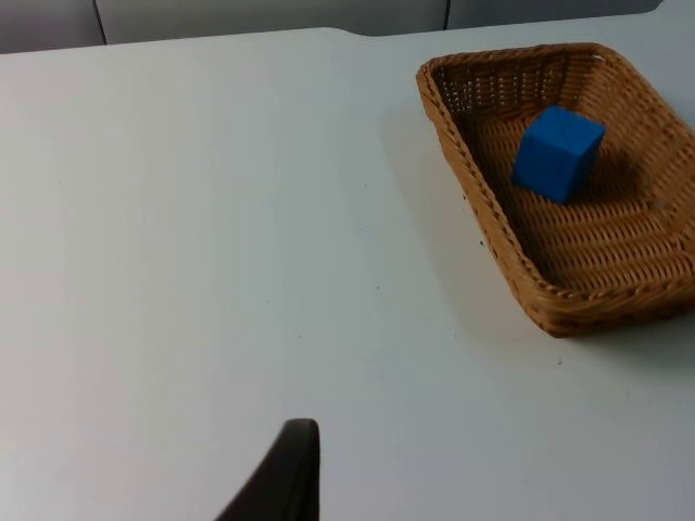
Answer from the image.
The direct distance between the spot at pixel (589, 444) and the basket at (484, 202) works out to 18.1 cm.
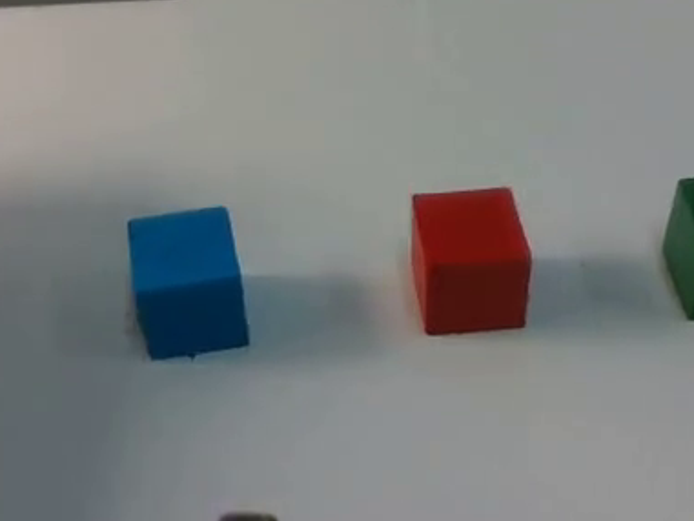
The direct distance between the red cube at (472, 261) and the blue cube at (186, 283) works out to 13.1 cm.
